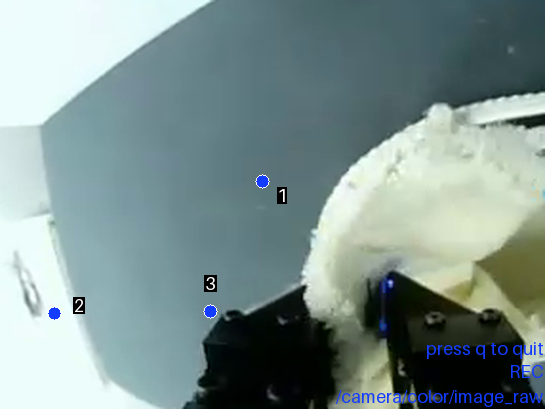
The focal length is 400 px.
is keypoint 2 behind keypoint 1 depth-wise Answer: Yes
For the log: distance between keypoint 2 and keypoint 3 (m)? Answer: It comes to 0.918 metres.
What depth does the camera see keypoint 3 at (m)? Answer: Maybe 0.317 metres.
